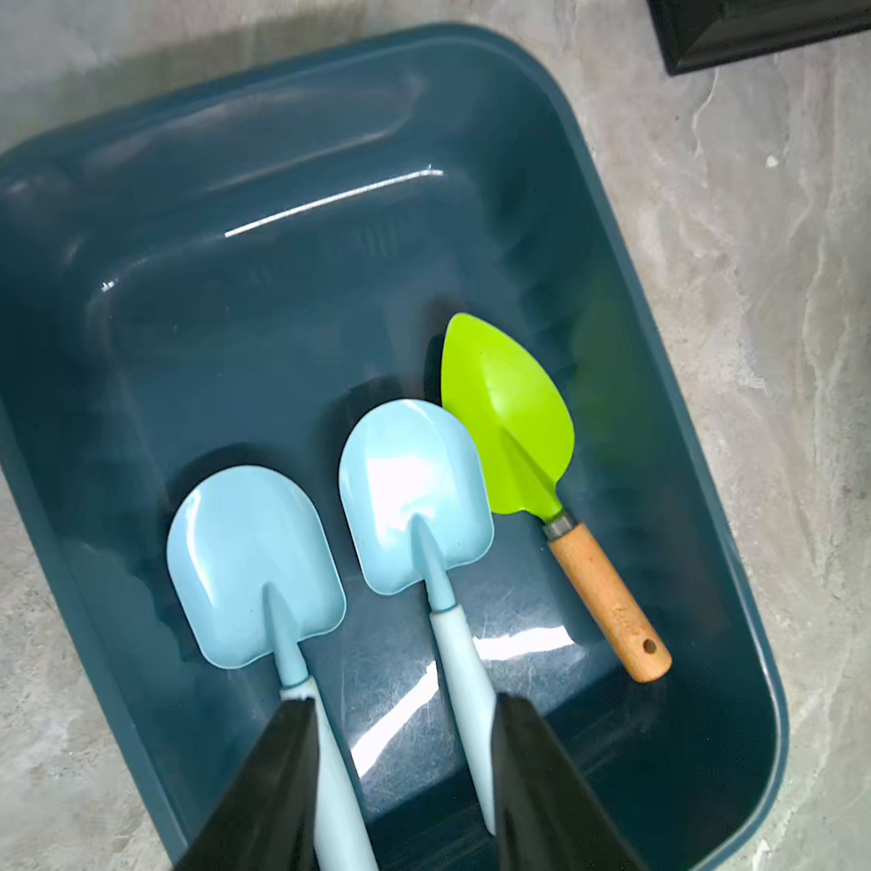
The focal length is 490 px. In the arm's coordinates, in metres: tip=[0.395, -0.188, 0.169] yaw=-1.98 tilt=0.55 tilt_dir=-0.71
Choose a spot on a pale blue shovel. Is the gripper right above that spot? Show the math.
Pale blue shovel: at (252, 570)
Where the gripper would land: (347, 564)
Gap right in the image ≈ -0.046 m
Gap up in the image ≈ 0.000 m
Image right, in the arm's axes = (cos(yaw), sin(yaw)) = (cos(-1.98), sin(-1.98)) = (-0.398, -0.917)
Image up, in the arm's axes = (-sin(yaw), cos(yaw)) = (0.917, -0.398)
Move = gap right × image right + gap up × image up = -0.046 × (-0.398, -0.917) + 0.000 × (0.917, -0.398) = (0.018, 0.042) m
New position = tip + move = (0.395, -0.188) + (0.018, 0.042) = (0.413, -0.146) m
Distance to move = √(0.018² + 0.042²) = 0.046 m
Lined up (within 0.02 m)? 0.046 ≥ 0.02, so no
